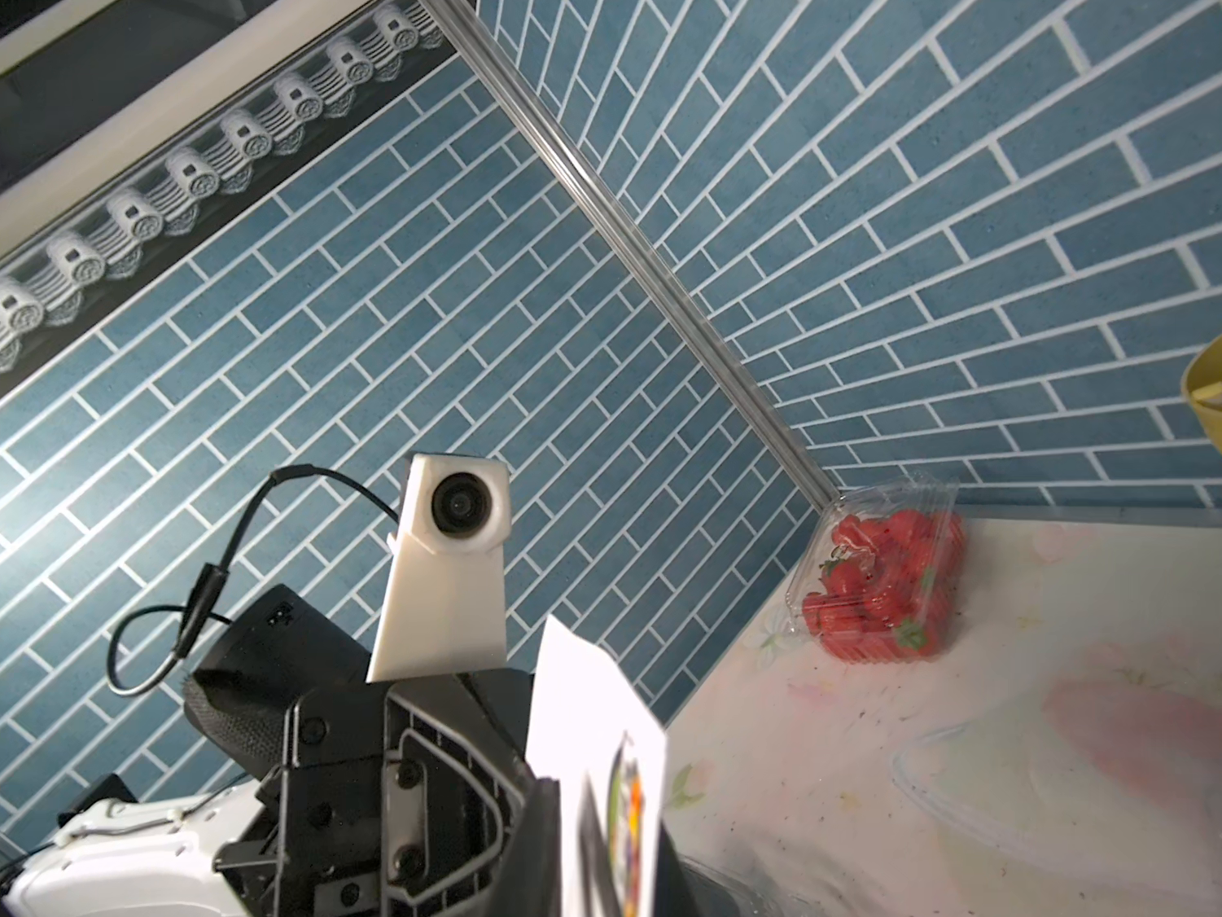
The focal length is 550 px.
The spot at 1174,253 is 20.6 cm above the table.
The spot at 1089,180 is 27.4 cm above the table.
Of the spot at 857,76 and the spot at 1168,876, the spot at 1168,876 is lower.
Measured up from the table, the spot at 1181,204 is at 23.4 cm.
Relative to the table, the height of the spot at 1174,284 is 18.5 cm.
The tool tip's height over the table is 38.3 cm.
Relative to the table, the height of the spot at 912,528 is 6.5 cm.
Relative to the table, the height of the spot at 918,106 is 38.1 cm.
